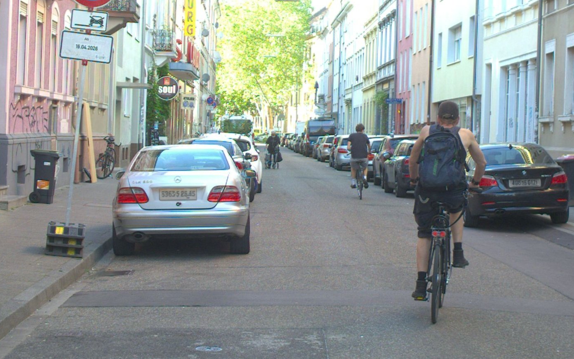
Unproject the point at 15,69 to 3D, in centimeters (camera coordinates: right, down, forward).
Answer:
(-460, -184, 2379)

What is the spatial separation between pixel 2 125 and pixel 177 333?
472 inches

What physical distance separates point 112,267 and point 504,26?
103 feet

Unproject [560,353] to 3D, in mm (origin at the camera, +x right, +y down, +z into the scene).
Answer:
(1954, 1235, 10163)

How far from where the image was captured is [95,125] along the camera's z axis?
34991mm

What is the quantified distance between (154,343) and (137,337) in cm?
30

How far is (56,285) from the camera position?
12913 mm

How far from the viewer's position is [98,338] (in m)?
10.3

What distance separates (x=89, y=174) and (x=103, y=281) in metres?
18.4

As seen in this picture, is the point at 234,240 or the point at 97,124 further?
the point at 97,124

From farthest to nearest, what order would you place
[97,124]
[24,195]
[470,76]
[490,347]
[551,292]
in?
1. [470,76]
2. [97,124]
3. [24,195]
4. [551,292]
5. [490,347]

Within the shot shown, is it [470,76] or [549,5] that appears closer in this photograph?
[549,5]

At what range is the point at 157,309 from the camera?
40.5ft

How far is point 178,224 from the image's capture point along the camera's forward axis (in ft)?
55.4

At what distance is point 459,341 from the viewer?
10.4 meters

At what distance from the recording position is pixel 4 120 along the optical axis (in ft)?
72.5

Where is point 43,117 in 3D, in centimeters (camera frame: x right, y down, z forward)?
(-459, -116, 2659)

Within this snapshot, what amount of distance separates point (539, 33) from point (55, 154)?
777 inches

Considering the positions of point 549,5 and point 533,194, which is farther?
point 549,5

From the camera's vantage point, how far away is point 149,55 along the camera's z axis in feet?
166

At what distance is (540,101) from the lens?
39916 millimetres

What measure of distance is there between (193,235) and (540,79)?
26144 mm

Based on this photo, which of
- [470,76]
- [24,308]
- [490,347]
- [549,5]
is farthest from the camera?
[470,76]
